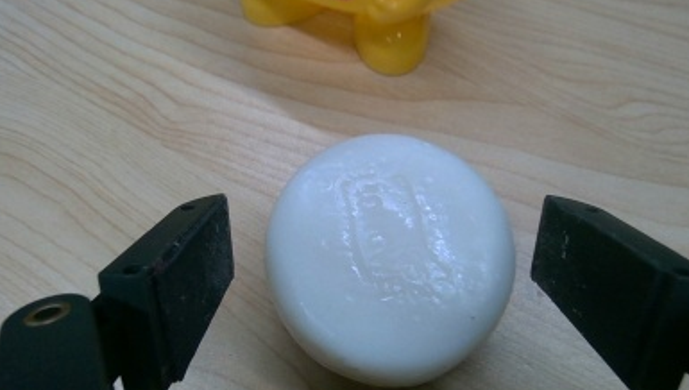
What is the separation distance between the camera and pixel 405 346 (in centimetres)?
8.5

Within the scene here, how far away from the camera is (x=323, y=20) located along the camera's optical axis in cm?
17.8

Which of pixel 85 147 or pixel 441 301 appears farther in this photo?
pixel 85 147

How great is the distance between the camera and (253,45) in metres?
0.172

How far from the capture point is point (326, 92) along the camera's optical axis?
0.160 meters

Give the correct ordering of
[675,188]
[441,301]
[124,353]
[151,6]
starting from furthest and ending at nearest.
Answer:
[151,6], [675,188], [441,301], [124,353]

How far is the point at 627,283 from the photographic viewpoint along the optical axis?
0.069 meters

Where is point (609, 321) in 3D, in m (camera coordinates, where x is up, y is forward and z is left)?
(-0.024, 0.073, -0.051)

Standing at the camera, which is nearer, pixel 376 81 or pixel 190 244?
pixel 190 244

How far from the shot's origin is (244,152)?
0.148 meters

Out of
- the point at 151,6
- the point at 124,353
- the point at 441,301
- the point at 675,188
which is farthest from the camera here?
the point at 151,6

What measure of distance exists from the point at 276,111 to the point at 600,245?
0.120 meters

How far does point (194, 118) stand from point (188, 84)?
1.8 cm

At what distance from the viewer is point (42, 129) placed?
0.502 feet

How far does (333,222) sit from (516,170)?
0.274 ft

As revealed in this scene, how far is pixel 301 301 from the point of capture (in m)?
0.090

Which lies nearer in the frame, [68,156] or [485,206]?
[485,206]

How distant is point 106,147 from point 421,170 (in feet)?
0.397

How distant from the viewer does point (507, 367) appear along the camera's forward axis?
115mm

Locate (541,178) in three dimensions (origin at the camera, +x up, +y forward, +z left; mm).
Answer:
(6, 143, -73)

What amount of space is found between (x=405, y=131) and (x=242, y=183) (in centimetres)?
6.5

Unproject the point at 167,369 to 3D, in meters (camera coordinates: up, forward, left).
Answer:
(-0.030, 0.067, 0.031)

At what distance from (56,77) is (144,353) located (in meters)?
0.153
